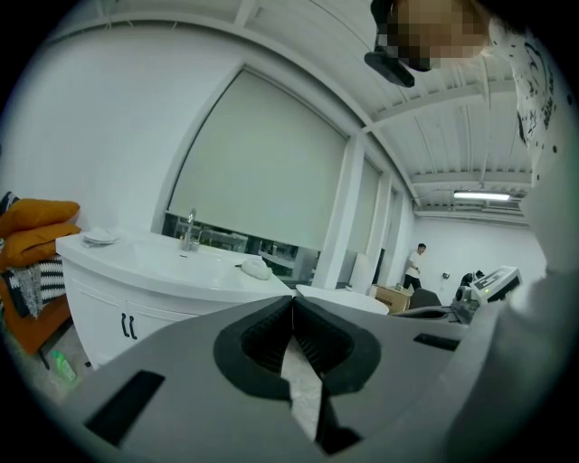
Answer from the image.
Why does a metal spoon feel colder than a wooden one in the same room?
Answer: Metal conducts heat away from your hand faster than wood does.
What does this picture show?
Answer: A wide-angle view from a gripper shows a bright white room with a sink cabinet, windows with lowered blinds, orange cushions and a few people.
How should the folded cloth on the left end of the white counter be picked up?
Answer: Pinch it gently from above and lift it straight up so it stays folded.
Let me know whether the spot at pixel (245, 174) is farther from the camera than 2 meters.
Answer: nope
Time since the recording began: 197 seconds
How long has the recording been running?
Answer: 197 seconds
